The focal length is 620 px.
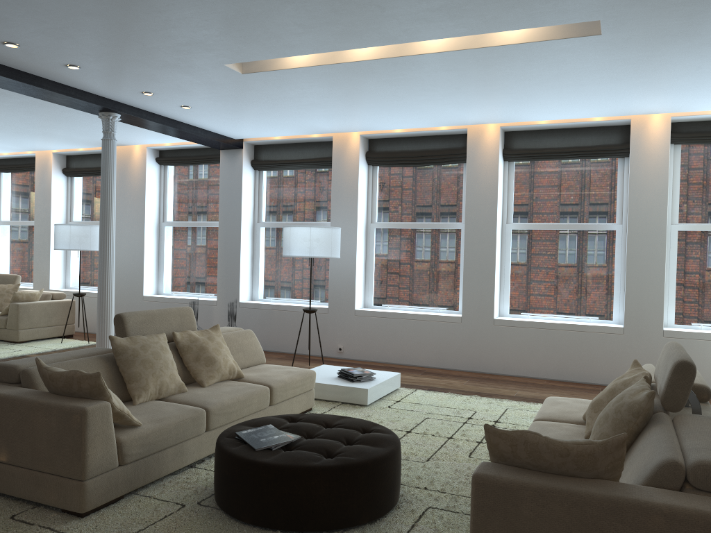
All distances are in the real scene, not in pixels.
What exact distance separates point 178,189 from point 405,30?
634 cm

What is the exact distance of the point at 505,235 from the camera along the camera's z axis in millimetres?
7732

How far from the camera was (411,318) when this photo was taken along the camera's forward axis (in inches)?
311

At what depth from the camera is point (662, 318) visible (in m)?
6.74

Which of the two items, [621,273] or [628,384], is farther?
[621,273]

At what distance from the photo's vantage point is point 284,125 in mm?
7677

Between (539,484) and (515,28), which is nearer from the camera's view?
(539,484)

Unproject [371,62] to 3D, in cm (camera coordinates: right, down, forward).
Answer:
(13, -169, 508)

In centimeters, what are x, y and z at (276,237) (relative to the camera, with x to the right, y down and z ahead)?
(-116, -43, 906)

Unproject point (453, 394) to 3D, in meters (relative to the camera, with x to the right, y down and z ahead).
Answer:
(0.98, 1.29, 6.20)

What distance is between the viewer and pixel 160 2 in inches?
157

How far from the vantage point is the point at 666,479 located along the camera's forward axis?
2225 mm

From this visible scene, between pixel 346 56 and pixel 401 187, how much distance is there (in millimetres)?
3359

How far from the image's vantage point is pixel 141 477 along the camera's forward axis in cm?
348

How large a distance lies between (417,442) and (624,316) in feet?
11.6

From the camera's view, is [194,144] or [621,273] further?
[194,144]

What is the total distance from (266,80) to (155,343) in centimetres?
274

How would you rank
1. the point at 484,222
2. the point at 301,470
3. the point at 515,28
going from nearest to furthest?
1. the point at 301,470
2. the point at 515,28
3. the point at 484,222

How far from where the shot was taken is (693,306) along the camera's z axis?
691cm

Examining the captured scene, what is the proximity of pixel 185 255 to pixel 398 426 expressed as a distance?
5818mm

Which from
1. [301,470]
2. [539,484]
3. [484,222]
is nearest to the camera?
[539,484]

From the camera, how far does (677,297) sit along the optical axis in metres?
6.98

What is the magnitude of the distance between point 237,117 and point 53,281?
5.35m
